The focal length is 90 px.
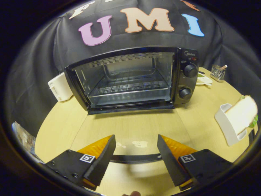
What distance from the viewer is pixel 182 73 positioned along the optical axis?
0.17 meters

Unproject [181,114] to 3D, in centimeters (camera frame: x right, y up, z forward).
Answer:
(15.0, -5.5, 22.7)

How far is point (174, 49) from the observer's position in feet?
0.48

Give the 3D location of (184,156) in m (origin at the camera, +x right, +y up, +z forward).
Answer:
(0.051, -0.066, 0.057)

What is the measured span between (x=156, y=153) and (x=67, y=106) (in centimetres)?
46.5

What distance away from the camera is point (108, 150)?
0.10 meters

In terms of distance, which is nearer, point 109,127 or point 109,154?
point 109,154

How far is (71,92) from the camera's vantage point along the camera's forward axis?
0.46 meters

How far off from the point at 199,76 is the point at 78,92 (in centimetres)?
60.0

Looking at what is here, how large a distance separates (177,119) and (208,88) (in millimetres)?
302

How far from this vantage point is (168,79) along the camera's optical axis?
8.67 inches

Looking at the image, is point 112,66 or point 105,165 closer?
point 105,165

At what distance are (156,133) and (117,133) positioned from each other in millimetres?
99

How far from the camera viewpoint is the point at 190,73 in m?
0.16

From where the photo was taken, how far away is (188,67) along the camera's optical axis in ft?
0.52

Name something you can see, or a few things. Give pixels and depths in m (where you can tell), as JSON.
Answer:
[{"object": "wire rack", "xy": [130, 87]}, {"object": "crinkled bag", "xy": [22, 137]}, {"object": "sandwich", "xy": [243, 112]}, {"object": "round wooden table", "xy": [203, 109], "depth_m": 0.220}, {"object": "small plate", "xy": [204, 80], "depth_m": 0.358}, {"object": "wire basket", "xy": [218, 72]}]

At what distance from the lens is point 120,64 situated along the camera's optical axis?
0.41m

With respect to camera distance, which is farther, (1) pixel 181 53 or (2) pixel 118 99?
(2) pixel 118 99
